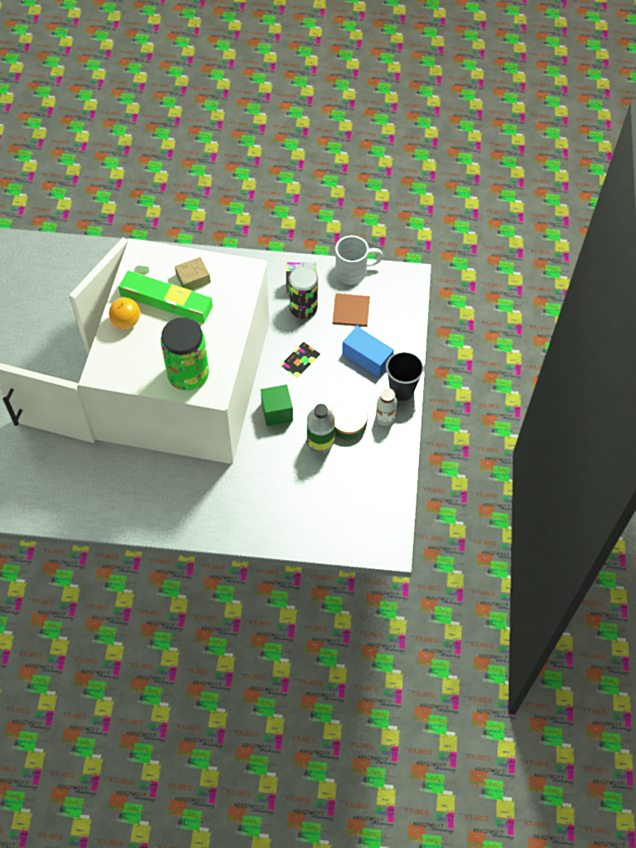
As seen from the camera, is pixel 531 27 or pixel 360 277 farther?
pixel 531 27

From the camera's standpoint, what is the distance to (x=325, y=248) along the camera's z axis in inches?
154.33

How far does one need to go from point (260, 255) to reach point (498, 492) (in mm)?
1160

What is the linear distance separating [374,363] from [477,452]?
1.063 meters

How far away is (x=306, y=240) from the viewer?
3937 mm

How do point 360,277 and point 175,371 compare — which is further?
point 360,277

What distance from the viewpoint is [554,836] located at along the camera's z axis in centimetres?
299.1

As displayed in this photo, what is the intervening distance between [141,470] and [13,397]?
309 mm

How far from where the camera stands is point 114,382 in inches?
91.25

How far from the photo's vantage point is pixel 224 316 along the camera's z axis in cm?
239.8

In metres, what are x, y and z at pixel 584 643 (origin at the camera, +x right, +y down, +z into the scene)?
(0.750, 0.619, 3.246)

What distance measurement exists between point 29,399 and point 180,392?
346 millimetres

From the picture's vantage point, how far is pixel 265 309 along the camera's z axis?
2.569 meters

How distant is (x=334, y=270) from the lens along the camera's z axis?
2.746 meters

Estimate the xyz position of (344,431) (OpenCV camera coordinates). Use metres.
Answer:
(0.058, 0.017, 2.493)

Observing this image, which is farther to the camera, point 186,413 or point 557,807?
point 557,807

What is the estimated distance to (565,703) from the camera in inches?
124.50
